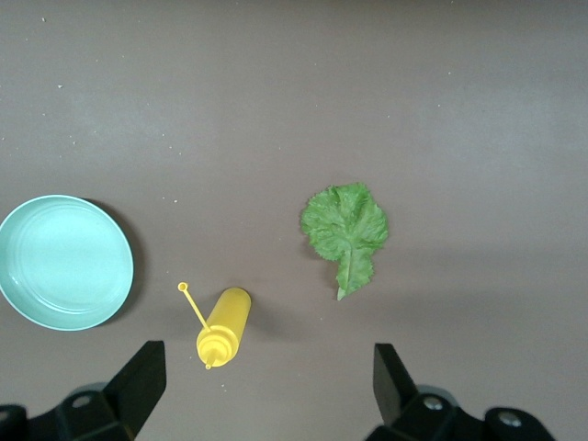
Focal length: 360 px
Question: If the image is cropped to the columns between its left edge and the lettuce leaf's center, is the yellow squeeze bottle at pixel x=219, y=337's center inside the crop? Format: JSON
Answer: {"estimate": "yes"}

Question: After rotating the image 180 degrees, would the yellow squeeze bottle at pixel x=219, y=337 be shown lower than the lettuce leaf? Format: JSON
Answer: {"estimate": "no"}

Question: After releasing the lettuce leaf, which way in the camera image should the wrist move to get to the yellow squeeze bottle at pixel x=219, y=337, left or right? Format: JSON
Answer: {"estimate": "left"}

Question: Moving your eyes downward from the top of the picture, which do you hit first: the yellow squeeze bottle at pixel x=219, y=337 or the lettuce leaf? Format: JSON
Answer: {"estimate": "the lettuce leaf"}

